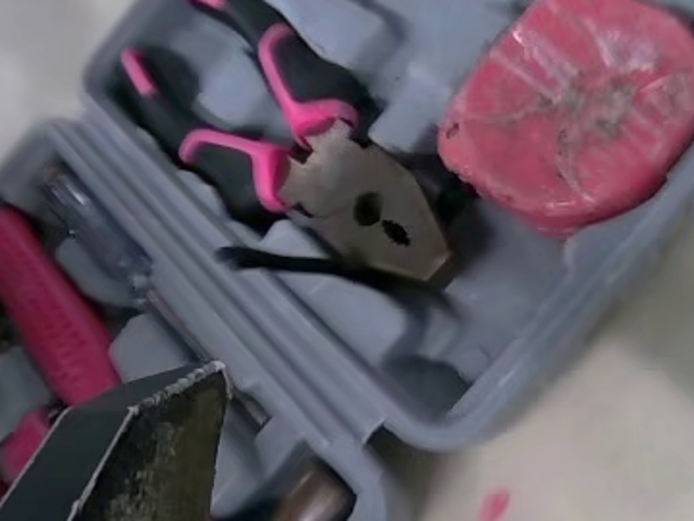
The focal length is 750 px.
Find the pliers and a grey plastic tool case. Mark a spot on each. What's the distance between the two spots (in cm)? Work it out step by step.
Pliers: at (334, 180), depth ≈ 19.5 cm
Grey plastic tool case: at (344, 359), depth ≈ 18.0 cm
Gap in the image plane ≈ 4.6 cm
Depth gap = 19.5 − 18.0 = 1.5 cm
Straight-line distance = √(gap in the image plane² + depth gap²) = √(4.6² + 1.5²) = 4.8 cm
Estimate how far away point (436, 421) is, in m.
0.168
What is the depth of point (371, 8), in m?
0.216
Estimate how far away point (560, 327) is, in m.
0.161
